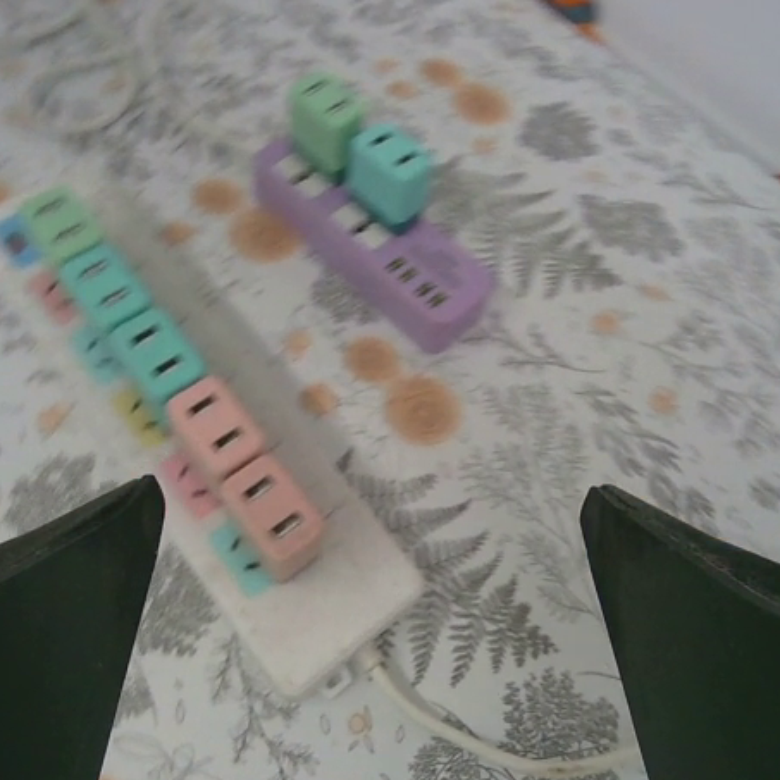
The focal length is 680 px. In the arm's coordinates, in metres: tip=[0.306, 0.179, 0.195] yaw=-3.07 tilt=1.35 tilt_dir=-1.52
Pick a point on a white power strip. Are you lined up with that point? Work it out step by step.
White power strip: pixel (309, 624)
Going straight down, the gripper lands at: (331, 626)
Error right in the image ≈ -0.010 m
Error up in the image ≈ 0.000 m
Image right, in the arm's axes = (cos(yaw), sin(yaw)) = (cos(-3.07), sin(-3.07)) = (-0.997, -0.072)
Image up, in the arm's axes = (-sin(yaw), cos(yaw)) = (0.072, -0.997)
Move = error right · image right + error up · image up = -0.010 · (-0.997, -0.072) + 0.000 · (0.072, -0.997) = (0.010, 0.001) m
Target = tip + move = (0.306, 0.179) + (0.010, 0.001) = (0.316, 0.180) m
Length of the move = √(0.010² + 0.001²) = 0.010 m
Lined up (within 0.02 m)? 0.010 < 0.02, so yes
